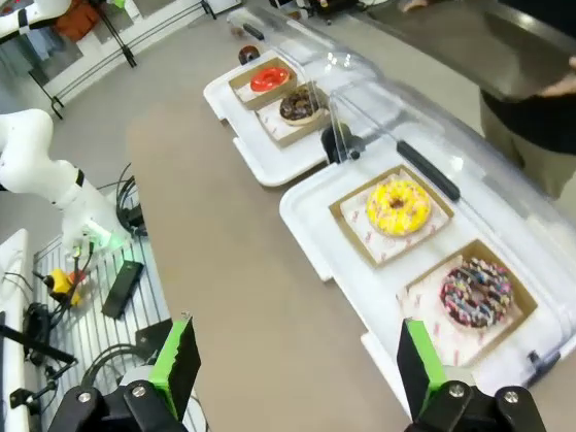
How far does the camera sit from the surface at column 206, row 63?
(A) 304.9 cm (B) 95.1 cm (C) 545.8 cm (D) 170.3 cm
-> (A)
Quick one: the surface at column 277, row 3 or the surface at column 479, row 240, which is farther out from the camera?
(A) the surface at column 277, row 3 (B) the surface at column 479, row 240
-> (A)
How far is the yellow donut at column 398, row 206 from where the picture was taken?
(A) 54.7 cm (B) 78.5 cm
-> (A)
